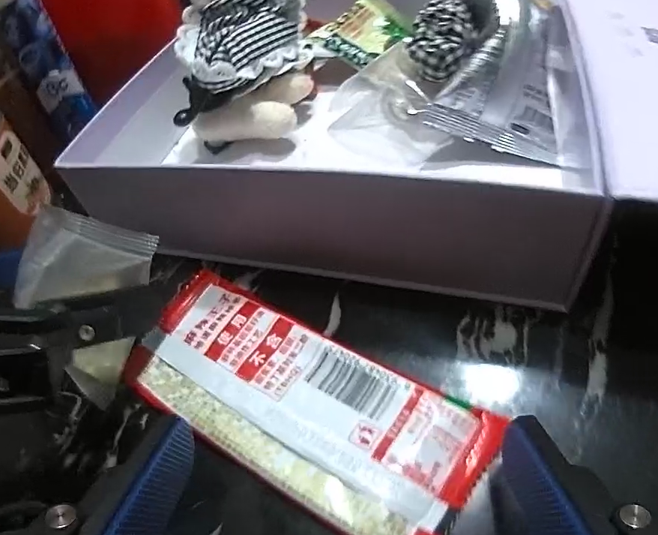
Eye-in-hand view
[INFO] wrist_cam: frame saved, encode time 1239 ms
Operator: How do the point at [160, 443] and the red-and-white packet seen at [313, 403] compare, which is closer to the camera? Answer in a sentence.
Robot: In this photo, of the point at [160, 443] and the red-and-white packet seen at [313, 403], the one closer to the camera is the point at [160, 443].
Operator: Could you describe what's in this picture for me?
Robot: A red-and-white packet with a barcode lies on a shiny dark surface with pale streaks, between two blue ridged gripper fingers. Behind it is an open pale box holding a doll-like item in black-and-white checked fabric and several small packets. More packaged items are crowded along the left side.
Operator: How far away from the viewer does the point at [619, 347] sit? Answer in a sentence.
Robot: Judging by eye, the point at [619, 347] is 14 cm from the camera.
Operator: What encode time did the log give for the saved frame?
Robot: The log gave an encode time of 1239 ms.
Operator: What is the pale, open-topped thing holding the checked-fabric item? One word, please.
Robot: Box
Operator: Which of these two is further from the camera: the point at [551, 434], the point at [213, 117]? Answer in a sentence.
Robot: Given the point at [551, 434] and the point at [213, 117], the farther one from the lens is the point at [213, 117].
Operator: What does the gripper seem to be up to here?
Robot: It seems to be getting ready to pick up the packet lying between its fingers.
